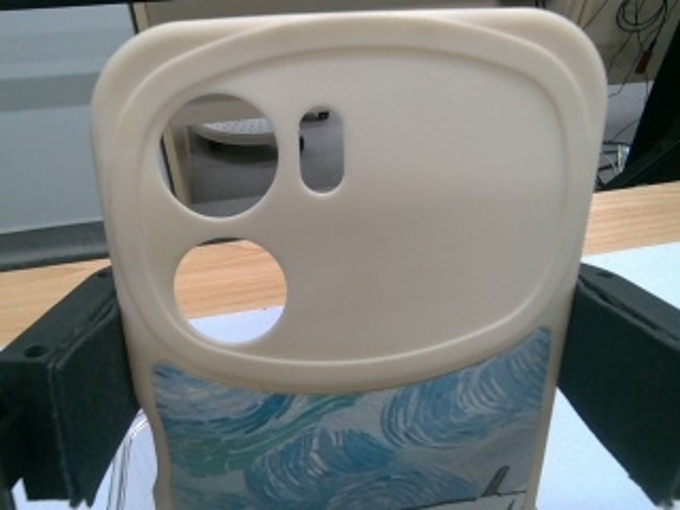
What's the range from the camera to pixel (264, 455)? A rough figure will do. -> 8 cm
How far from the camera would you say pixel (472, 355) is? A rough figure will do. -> 8 cm
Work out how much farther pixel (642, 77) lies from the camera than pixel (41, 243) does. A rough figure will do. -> 25 cm
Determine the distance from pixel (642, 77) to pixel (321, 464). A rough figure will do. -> 181 cm
